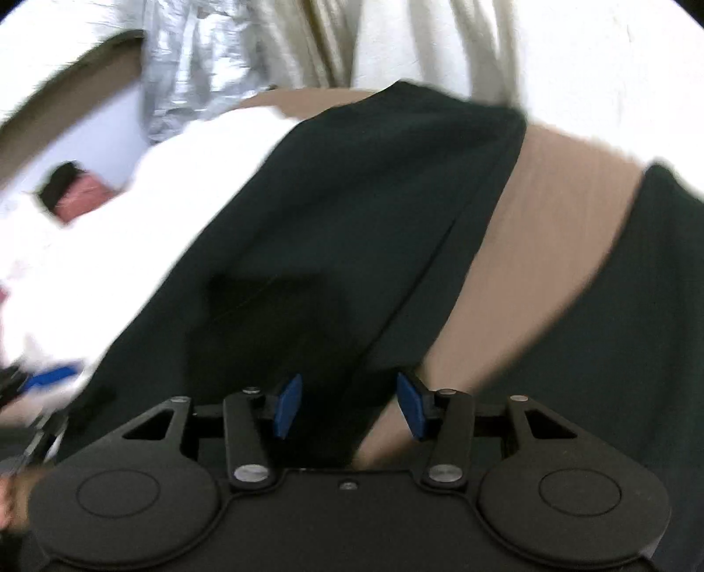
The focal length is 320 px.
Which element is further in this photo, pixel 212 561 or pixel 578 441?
pixel 578 441

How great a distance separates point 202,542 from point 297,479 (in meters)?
0.023

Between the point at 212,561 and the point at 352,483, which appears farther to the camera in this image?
the point at 352,483

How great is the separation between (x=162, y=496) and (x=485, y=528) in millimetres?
55

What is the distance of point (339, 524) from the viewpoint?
44 millimetres

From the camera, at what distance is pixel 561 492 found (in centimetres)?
4.3

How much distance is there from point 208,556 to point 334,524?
2.0 centimetres

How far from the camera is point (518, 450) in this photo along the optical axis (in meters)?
0.059

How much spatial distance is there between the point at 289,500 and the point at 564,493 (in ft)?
0.165

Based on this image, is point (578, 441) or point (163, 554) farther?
point (578, 441)

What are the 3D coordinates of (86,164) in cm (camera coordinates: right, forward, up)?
(-82.3, 73.3, 45.7)

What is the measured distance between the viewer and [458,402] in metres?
0.088

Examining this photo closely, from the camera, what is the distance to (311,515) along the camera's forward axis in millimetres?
46

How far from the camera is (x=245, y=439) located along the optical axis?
6.9 cm

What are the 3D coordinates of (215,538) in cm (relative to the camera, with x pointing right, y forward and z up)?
(-2.0, 3.8, -3.5)

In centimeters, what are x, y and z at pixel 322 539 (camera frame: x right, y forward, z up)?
(-0.3, 4.1, -3.5)

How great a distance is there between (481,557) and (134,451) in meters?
0.069

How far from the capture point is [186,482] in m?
0.049

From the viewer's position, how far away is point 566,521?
0.036 metres

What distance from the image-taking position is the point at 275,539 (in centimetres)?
4.0
